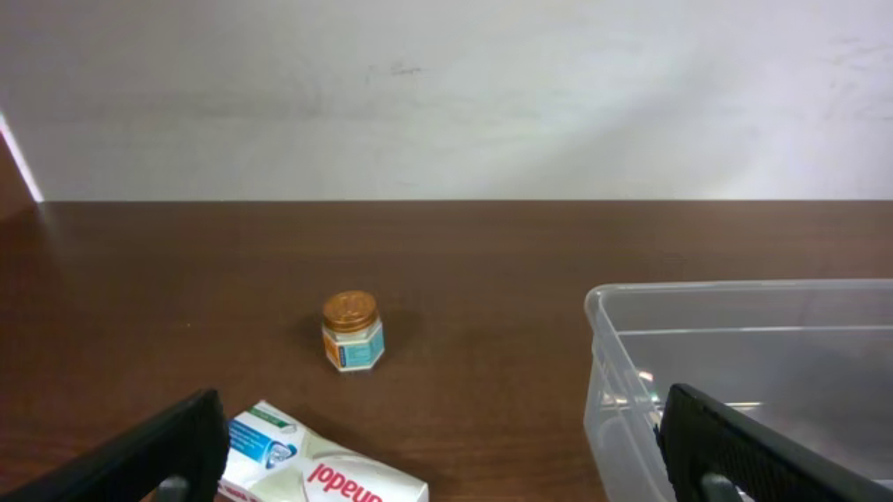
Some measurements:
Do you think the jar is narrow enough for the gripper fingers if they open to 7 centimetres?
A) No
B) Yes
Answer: B
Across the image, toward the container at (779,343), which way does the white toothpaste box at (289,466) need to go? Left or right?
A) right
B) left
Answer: A
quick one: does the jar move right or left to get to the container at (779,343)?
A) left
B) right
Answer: B
